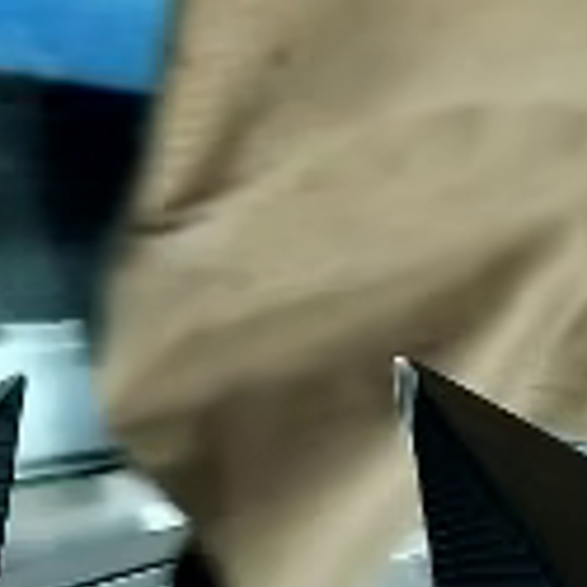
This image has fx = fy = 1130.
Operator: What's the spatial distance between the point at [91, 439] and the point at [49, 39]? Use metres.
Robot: Roughly 0.128 metres
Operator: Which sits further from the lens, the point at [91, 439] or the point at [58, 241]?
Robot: The point at [91, 439]
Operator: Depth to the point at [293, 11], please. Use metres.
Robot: Roughly 0.181 metres
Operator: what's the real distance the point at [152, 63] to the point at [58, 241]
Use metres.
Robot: Roughly 0.041 metres
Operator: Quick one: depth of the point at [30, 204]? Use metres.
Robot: Roughly 0.184 metres
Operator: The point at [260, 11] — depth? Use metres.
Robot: Roughly 0.177 metres
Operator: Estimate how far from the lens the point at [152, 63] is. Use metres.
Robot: Roughly 0.173 metres
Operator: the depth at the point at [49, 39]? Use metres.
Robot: Roughly 0.157 metres
